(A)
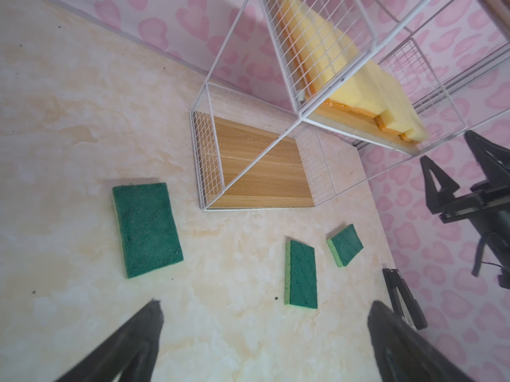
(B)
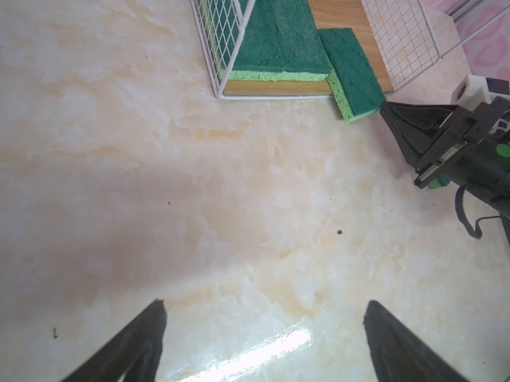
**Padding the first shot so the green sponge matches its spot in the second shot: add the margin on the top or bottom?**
Bottom.

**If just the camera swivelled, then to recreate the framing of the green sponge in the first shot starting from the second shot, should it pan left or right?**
Right.

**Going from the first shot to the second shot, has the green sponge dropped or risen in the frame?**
Risen.

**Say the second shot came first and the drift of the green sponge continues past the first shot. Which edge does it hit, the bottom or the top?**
The bottom.

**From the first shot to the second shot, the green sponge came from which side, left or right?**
Left.

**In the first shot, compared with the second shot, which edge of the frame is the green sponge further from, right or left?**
Right.

